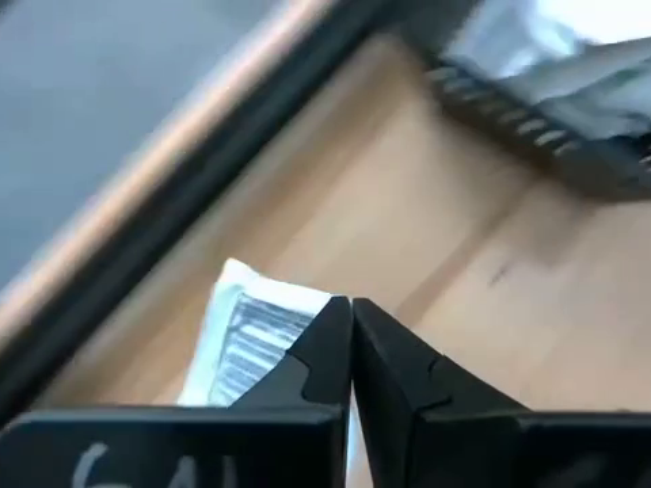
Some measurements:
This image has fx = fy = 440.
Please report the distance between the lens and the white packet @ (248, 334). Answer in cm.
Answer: 17.7cm
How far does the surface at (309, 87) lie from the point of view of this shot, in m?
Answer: 0.187m
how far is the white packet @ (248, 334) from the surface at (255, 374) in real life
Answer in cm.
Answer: 1.6cm
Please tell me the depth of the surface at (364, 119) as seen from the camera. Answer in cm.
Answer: 18.8cm
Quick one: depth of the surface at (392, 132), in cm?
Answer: 18.6cm
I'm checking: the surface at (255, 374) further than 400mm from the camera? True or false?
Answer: False
